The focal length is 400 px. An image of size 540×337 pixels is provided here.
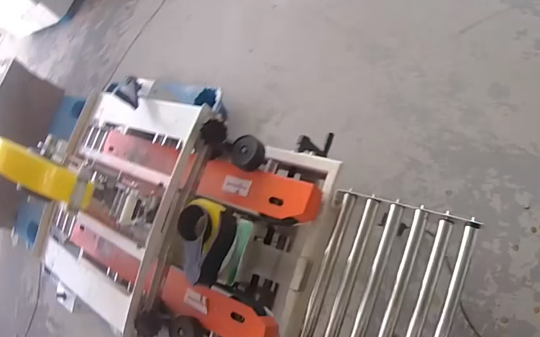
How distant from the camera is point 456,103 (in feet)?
4.420

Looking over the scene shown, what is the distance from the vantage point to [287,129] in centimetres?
158.3

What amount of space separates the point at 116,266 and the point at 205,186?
411 mm

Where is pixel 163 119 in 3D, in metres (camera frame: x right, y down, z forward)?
(-0.268, -0.119, 0.952)

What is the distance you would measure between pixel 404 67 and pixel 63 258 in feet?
4.533

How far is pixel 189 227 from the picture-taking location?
2.496ft

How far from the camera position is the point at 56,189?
577mm

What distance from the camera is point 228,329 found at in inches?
30.78

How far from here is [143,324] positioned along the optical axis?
2.441 ft

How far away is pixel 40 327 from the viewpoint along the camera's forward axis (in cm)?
203.4

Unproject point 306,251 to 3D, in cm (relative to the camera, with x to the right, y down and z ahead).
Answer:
(7.6, 18.0, 84.8)

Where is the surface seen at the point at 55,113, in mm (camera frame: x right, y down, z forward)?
(-1459, -363, 2342)

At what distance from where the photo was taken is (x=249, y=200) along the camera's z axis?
0.858 m

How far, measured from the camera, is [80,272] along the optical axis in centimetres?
90.2
